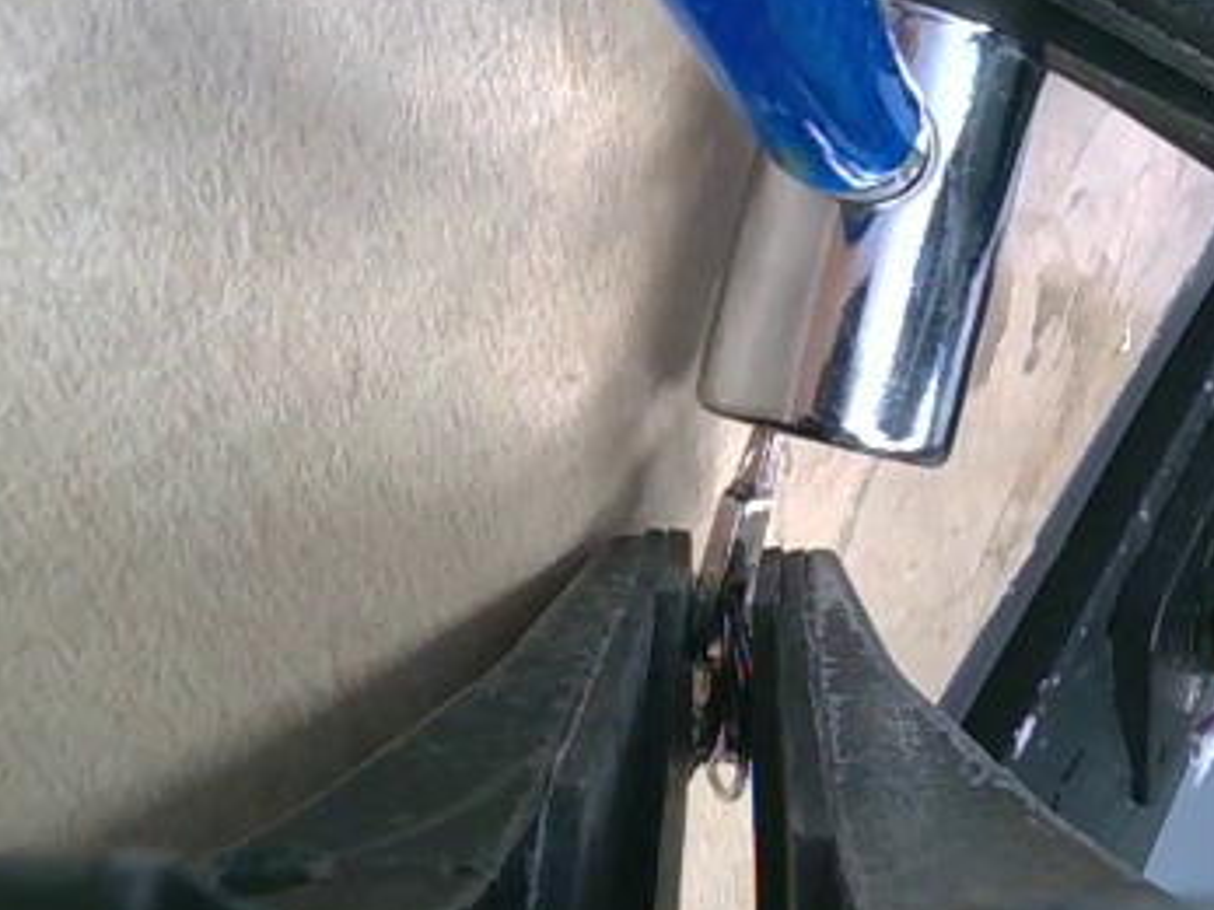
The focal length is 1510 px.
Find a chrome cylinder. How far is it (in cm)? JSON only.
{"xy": [848, 330], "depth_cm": 13.1}
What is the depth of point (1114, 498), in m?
0.321
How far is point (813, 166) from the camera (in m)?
0.113
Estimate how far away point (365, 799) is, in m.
0.083
